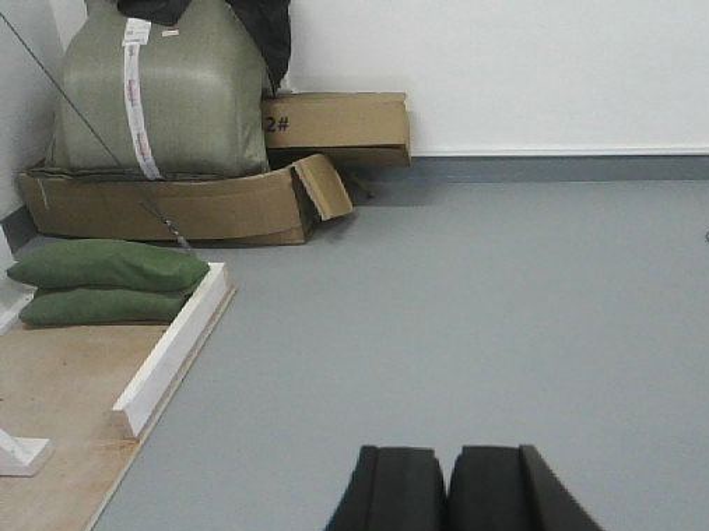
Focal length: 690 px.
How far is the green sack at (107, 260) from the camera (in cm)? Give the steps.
Physical size ~ 12.1 cm
Edges: (107, 285), (108, 241)
Apparent size = sqrt((108 - 107)**2 + (285 - 241)**2) = 44 px
Depth = focal length * physical size / apparent size = 690 * 12.1 / 44 = 189.8 cm
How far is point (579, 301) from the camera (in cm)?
194.8
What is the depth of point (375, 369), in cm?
169.1
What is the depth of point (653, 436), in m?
1.466
